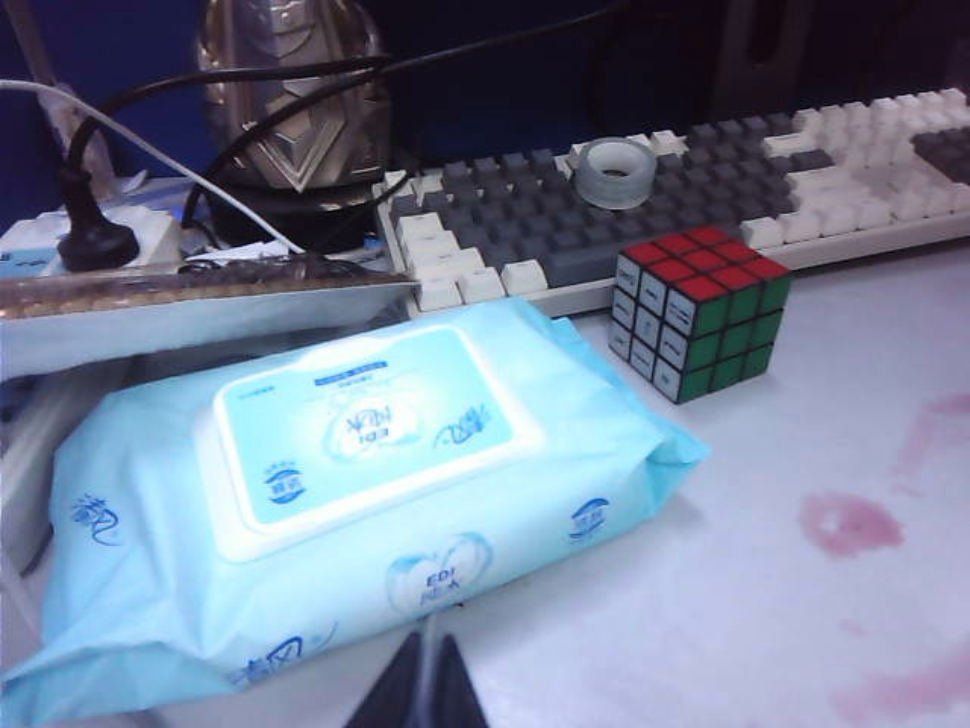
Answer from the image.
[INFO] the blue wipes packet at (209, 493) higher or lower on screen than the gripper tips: Higher.
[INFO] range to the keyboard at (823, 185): 0.41 metres.
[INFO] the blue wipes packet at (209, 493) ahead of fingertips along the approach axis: 0.10 metres.
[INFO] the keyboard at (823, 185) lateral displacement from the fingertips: Right by 0.20 metres.
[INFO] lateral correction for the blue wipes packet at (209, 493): Left by 0.08 metres.
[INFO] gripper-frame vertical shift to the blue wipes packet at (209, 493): Down by 0.06 metres.
